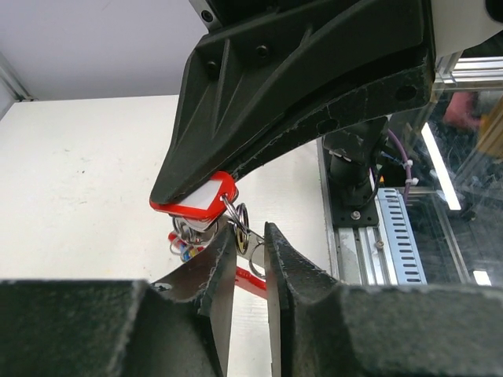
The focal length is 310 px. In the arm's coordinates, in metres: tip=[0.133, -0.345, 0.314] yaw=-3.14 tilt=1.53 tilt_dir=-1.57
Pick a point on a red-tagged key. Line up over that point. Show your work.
Red-tagged key: pixel (203, 206)
Going straight down, the gripper lands at: (273, 350)
Error right in the picture ≈ -0.017 m
Error up in the picture ≈ -0.007 m, ignoring height (the point only appears above the landing spot because of the viewpoint)
Picture right, in the arm's axes = (cos(yaw), sin(yaw)) = (cos(-3.14), sin(-3.14)) = (-1.000, -0.002)
Picture up, in the arm's axes = (-sin(yaw), cos(yaw)) = (0.002, -1.000)
Move = error right × picture right + error up × picture up = -0.017 × (-1.000, -0.002) + (-0.007) × (0.002, -1.000) = (0.017, 0.007) m
Target = tip + move = (0.133, -0.345) + (0.017, 0.007) = (0.150, -0.338) m
Distance to move = √(0.017² + 0.007²) = 0.018 m
Lined up before the move (within 0.02 m)? 0.018 < 0.02, so yes
